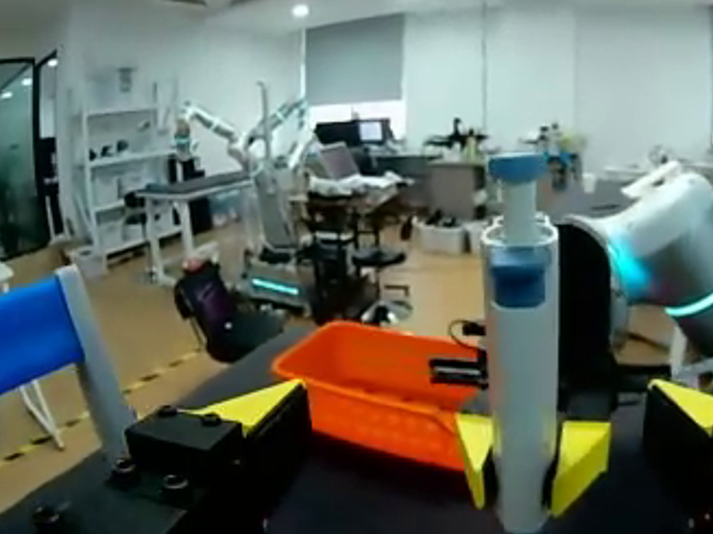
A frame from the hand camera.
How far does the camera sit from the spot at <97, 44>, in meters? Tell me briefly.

The spot at <97, 44> sits 3.811 meters from the camera.

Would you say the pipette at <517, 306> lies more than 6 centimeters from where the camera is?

Yep

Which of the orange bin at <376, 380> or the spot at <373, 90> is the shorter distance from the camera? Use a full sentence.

Of the orange bin at <376, 380> and the spot at <373, 90>, the shallower in depth is the orange bin at <376, 380>.

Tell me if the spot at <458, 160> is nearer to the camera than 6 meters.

Yep

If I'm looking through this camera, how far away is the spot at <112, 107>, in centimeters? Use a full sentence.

Seen from the camera, the spot at <112, 107> lies at a depth of 403.6 centimeters.

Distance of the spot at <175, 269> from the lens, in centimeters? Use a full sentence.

The distance from the camera to the spot at <175, 269> is 382.8 centimeters.

